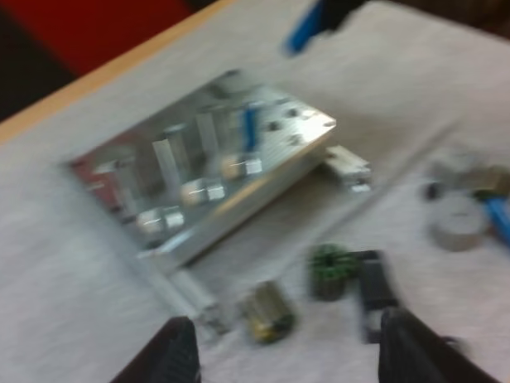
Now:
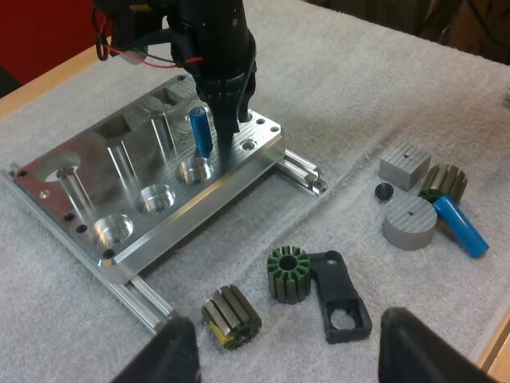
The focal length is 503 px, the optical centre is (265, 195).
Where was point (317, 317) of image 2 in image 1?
[356, 316]
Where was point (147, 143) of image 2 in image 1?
[195, 137]
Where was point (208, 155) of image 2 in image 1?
[254, 150]
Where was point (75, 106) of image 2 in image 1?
[131, 99]
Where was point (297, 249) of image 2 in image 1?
[338, 247]
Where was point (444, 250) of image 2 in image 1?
[492, 253]
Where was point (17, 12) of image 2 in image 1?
[81, 6]
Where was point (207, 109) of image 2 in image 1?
[257, 104]
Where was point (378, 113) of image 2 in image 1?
[431, 110]
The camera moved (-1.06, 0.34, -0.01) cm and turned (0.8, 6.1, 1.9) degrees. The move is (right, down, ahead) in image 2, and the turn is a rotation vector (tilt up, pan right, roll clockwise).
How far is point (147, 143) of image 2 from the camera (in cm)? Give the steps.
In image 1: (195, 137)
Lens distortion: small
Without the rotation = (195, 137) rotated by (-0.8, -6.1, -1.9) degrees = (138, 146)
Shift in x = 138 - 147 = -9 px, too small to triangulate
Depth ≈ 54.5 cm
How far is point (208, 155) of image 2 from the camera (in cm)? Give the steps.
In image 1: (254, 150)
Lens distortion: small
Without the rotation = (254, 150) rotated by (-0.8, -6.1, -1.9) degrees = (199, 158)
Shift in x = 199 - 208 = -9 px, too small to triangulate
Depth ≈ 52.5 cm
